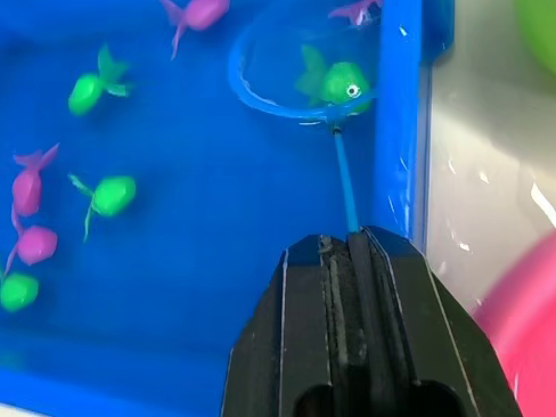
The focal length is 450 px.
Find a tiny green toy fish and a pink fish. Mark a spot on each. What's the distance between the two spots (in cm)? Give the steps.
Tiny green toy fish: at (89, 88), depth ≈ 22.4 cm
Pink fish: at (27, 185), depth ≈ 22.8 cm
Offset across the image ≈ 5.9 cm
Depth offset = 22.8 - 22.4 = 0.4 cm
Total distance = sqrt(offset across the image^2 + depth offset^2) = sqrt(5.9^2 + 0.4^2) = 5.9 cm
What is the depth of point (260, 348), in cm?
6.1
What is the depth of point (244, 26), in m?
0.21
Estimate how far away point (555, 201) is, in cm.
16.4
